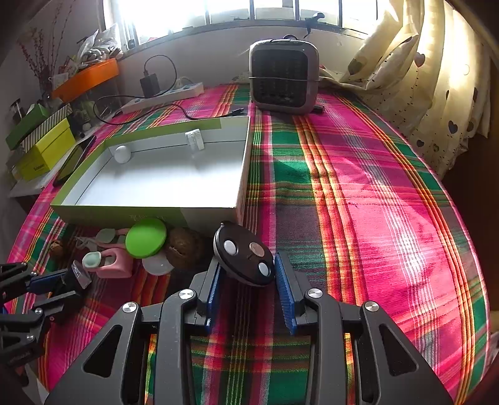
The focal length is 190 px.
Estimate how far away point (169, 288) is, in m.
0.120
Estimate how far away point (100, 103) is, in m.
0.444
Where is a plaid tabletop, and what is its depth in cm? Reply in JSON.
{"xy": [358, 193], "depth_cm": 16.6}
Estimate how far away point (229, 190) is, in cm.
17.6
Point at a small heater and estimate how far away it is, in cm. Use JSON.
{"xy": [283, 76], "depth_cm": 24.3}
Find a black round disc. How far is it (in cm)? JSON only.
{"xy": [244, 254], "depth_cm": 10.6}
